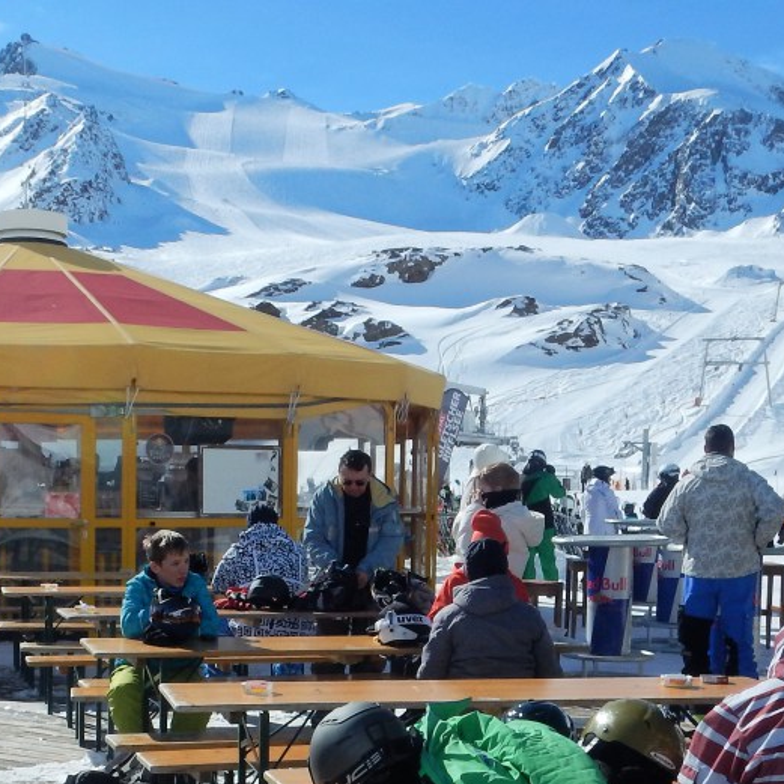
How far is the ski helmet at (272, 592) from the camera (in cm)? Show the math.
Edges: (246, 592), (292, 592)
True size ≈ 22.3 cm
Apparent size = 292 - 246 = 46 px
Focal length ≈ 1410 px
Depth = focal length · true size / apparent size = 1410 · 22.3 / 46 = 683.5 cm
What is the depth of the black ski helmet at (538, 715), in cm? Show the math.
Edges: (506, 712), (575, 734)
True size ≈ 19.0 cm
Apparent size = √((575 - 506)² + (734 - 712)²) = 72 px
Depth = focal length · true size / apparent size = 1410 · 19.0 / 72 = 372.1 cm
